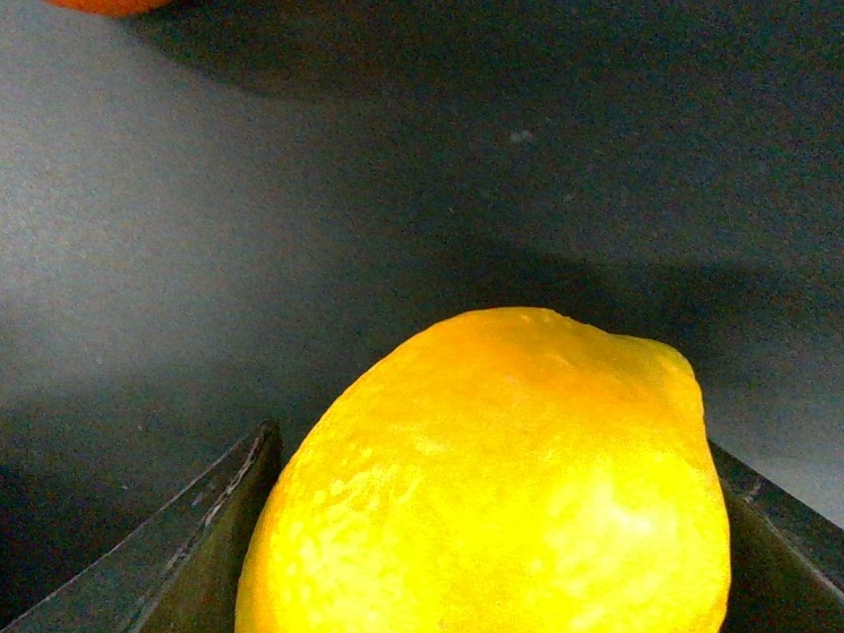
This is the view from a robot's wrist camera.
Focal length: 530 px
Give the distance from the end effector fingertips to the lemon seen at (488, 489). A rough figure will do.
Around 0.04 m, I'd say.
